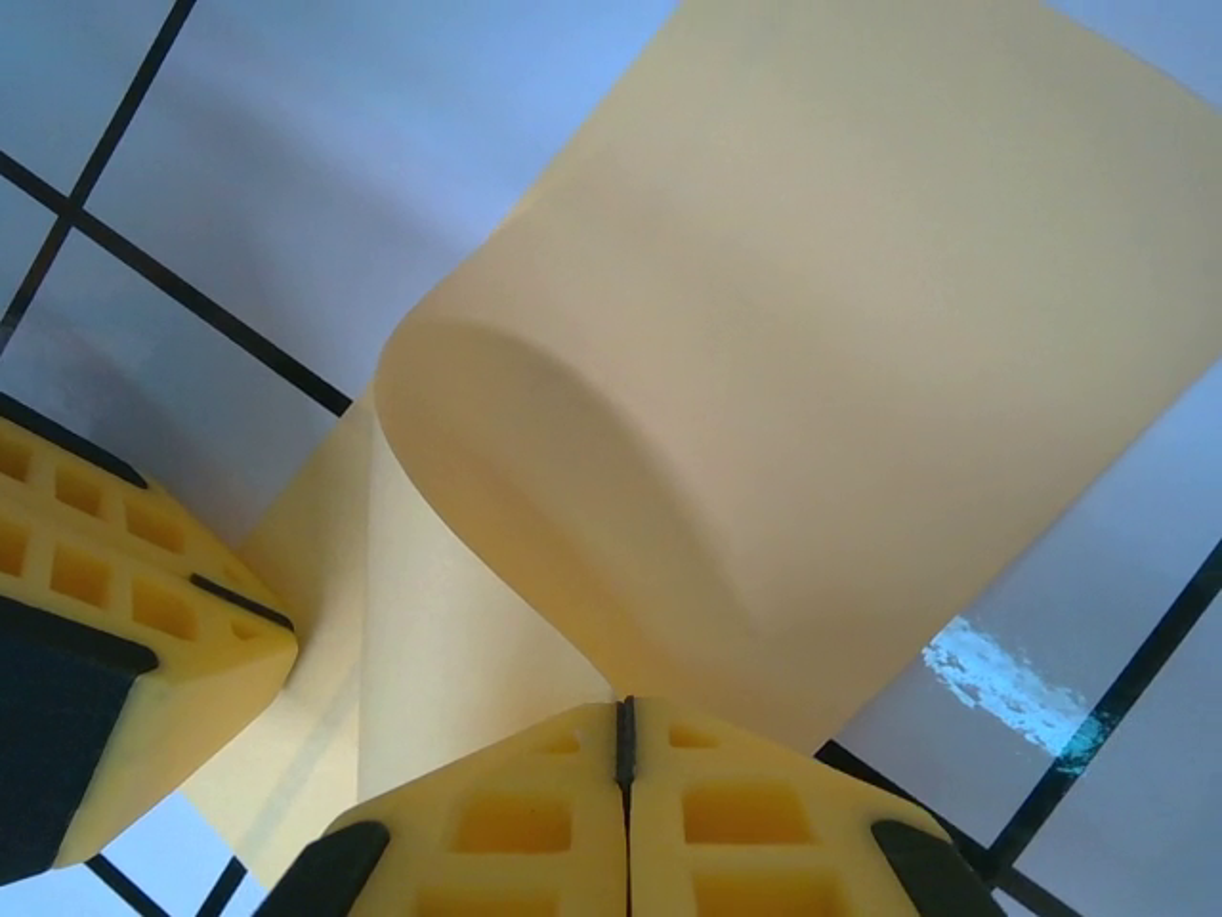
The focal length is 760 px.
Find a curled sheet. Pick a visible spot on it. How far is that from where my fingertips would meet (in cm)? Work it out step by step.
Where the fingertips would meet: at (627, 745), depth ~ 9.3 cm
Curled sheet: at (863, 276), depth ~ 11.7 cm
Ahead = object depth - fingertip depth = 11.7 - 9.3 = 2.4 cm
Right of the fingertips ~ 3.7 cm
Down from the fingertips ~ -6.4 cm
Total distance = sqrt(ahead**2 + right**2 + down**2) = sqrt(2.4**2 + 3.7**2 + (-6.4)**2) = 7.8 cm
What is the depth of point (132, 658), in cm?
9.3
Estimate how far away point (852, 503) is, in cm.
11.7
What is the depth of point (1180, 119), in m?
0.11
